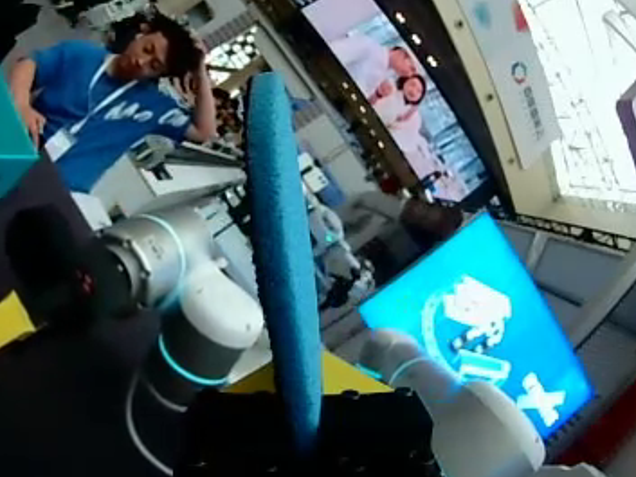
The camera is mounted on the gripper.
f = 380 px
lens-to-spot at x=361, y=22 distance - 590 centimeters
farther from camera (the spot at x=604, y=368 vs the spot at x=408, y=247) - The spot at x=408, y=247
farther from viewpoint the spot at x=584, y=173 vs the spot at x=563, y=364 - The spot at x=584, y=173
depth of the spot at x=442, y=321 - 141 centimeters
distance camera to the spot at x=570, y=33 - 420 centimeters
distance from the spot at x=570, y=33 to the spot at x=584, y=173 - 232 centimeters
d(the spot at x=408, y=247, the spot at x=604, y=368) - 428 centimeters
